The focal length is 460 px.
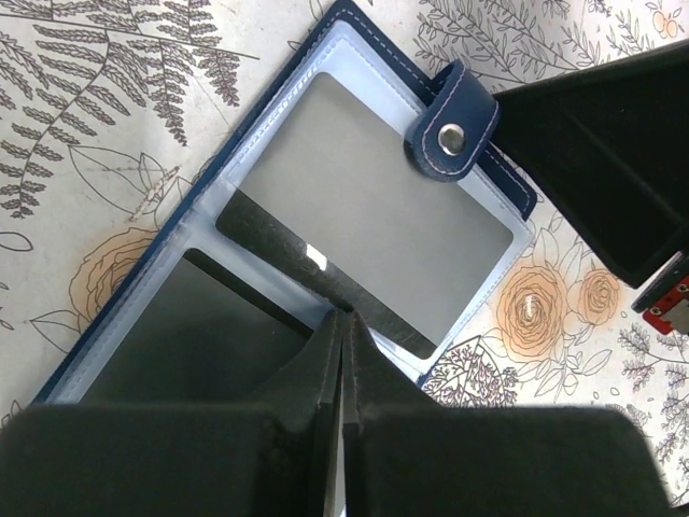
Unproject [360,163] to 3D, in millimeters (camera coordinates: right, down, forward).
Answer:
(5, -29, 143)

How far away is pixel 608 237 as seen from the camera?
136 millimetres

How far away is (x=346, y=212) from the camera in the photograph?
0.142m

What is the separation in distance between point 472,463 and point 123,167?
0.123m

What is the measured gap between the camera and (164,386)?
0.129 m

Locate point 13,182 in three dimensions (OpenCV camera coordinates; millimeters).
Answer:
(-83, -19, 116)

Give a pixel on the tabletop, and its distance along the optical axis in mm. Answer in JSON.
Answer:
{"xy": [22, 129], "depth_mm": 116}

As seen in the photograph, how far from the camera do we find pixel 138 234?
5.05 inches

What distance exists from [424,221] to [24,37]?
120mm

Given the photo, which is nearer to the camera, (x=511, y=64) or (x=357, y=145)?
(x=357, y=145)

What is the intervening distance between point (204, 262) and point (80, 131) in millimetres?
46

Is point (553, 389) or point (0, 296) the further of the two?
point (553, 389)

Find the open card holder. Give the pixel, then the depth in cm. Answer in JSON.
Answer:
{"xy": [215, 232], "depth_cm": 12.9}

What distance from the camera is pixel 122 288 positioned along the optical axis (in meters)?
0.126

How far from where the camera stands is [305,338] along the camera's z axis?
0.144m

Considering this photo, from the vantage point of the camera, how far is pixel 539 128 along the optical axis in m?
0.149

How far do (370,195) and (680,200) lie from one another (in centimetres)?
8.4

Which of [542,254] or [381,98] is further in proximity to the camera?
[542,254]

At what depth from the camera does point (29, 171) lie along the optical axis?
0.117m
